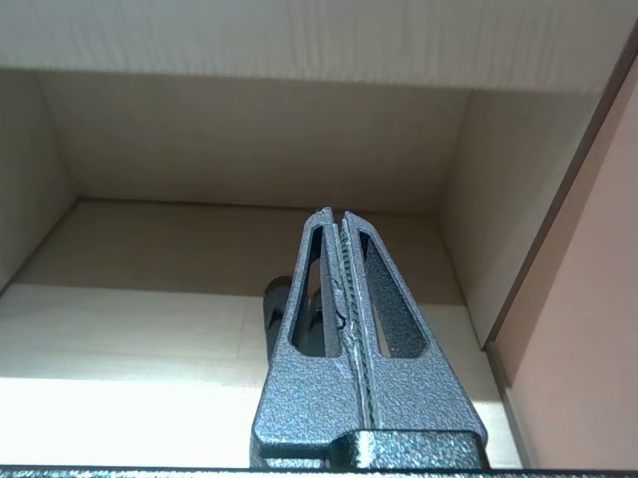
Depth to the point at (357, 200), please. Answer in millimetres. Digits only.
1338
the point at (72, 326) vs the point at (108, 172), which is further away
point at (108, 172)
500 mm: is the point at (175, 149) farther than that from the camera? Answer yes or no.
Yes
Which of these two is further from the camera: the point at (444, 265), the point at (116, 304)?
point at (444, 265)
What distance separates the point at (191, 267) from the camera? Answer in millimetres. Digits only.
1135
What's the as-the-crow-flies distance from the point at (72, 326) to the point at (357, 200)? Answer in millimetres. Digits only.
845
